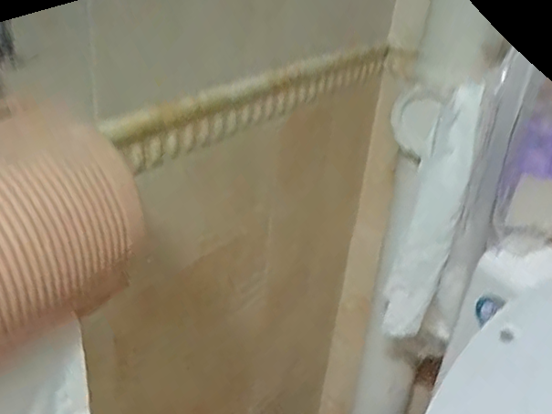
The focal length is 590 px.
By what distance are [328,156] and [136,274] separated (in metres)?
0.437

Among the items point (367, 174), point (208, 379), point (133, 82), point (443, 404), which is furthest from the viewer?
point (367, 174)

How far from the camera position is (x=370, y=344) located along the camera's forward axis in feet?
3.613

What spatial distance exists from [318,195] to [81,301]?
0.612 metres

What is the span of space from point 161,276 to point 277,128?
269mm

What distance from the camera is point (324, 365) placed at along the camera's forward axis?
1329 mm

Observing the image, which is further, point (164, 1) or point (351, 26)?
point (351, 26)

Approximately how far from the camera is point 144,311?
717mm

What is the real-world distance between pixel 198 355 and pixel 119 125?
0.436m

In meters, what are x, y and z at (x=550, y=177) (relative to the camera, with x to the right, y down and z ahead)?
(0.334, -0.036, 0.719)

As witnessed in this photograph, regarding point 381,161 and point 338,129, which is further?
point 381,161

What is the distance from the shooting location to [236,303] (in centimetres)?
89.4

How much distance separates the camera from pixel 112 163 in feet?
1.882

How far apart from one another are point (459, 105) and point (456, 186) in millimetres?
105

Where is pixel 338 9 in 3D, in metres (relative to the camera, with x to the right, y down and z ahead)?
(0.110, -0.351, 1.050)

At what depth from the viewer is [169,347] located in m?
0.804

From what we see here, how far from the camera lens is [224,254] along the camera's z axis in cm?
82.0

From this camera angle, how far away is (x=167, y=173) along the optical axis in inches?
26.76

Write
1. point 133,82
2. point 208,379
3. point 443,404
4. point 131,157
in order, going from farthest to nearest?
point 208,379, point 443,404, point 133,82, point 131,157

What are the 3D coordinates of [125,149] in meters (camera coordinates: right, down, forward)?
(-0.148, -0.057, 0.582)

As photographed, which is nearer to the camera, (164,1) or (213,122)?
(164,1)

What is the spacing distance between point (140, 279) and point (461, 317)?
42.3cm

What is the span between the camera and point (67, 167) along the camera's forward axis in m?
0.539
